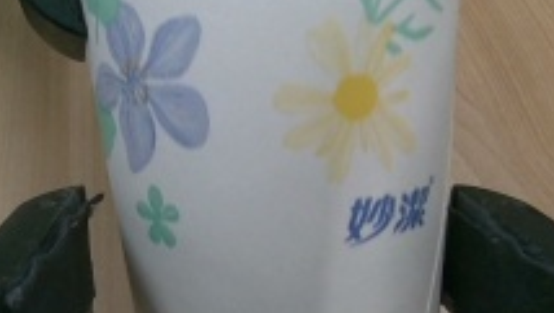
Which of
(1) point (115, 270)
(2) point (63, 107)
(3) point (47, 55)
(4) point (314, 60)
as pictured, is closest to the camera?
(4) point (314, 60)

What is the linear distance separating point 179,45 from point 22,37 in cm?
26.3

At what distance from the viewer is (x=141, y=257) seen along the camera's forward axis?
8.7 cm

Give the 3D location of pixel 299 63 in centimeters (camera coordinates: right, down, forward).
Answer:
(0.2, -1.0, 6.4)

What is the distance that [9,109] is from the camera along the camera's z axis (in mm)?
266

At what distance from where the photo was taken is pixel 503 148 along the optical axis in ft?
0.767

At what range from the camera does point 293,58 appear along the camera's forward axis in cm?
6.4

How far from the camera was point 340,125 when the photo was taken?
2.58 inches

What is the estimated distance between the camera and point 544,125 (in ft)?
0.787

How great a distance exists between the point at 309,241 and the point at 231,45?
2.5 centimetres

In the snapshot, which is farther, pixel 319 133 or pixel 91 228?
pixel 91 228

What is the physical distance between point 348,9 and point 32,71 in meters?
0.258

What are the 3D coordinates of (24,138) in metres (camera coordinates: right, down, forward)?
(-0.118, -0.009, 0.254)

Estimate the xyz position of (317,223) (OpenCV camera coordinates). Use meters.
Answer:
(0.005, 0.008, 0.067)

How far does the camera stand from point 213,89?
0.070m

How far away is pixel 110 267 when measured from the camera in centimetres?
21.0

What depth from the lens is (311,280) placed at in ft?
0.226

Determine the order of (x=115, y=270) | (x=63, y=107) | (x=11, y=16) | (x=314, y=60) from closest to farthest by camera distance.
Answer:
(x=314, y=60) → (x=115, y=270) → (x=63, y=107) → (x=11, y=16)

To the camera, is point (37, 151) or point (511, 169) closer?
point (511, 169)

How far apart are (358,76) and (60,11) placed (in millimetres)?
57

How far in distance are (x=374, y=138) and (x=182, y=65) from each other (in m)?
0.026

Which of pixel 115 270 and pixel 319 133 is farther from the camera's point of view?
pixel 115 270
